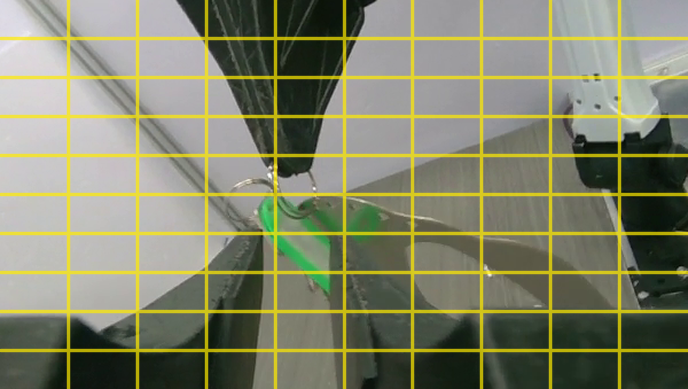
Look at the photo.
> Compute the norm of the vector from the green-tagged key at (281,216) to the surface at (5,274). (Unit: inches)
~28.2in
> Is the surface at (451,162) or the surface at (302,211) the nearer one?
the surface at (302,211)
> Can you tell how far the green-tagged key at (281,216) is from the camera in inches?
~6.6in
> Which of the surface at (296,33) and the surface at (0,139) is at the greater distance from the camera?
the surface at (0,139)
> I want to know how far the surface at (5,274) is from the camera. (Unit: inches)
~27.1in
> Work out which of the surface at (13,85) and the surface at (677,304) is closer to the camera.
the surface at (677,304)
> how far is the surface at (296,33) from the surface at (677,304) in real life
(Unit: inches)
~19.8in
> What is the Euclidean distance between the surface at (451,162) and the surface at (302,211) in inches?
~29.1in
